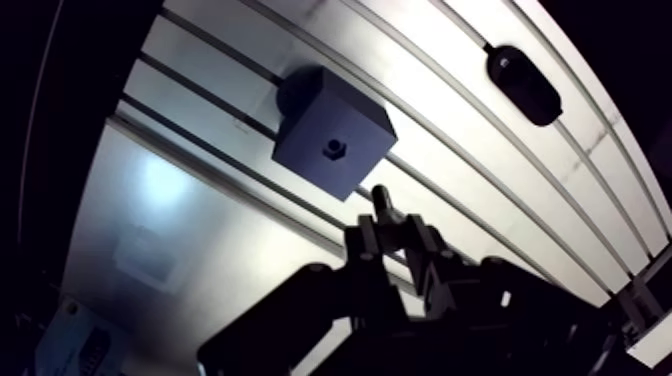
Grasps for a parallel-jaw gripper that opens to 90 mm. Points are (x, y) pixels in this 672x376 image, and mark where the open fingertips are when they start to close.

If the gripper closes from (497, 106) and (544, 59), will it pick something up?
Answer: Yes

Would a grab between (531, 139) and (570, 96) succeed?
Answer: No

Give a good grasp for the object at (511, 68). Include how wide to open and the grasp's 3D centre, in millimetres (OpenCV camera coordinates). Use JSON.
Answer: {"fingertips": [[502, 108], [544, 63]], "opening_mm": 68, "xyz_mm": [205, -108, 340]}

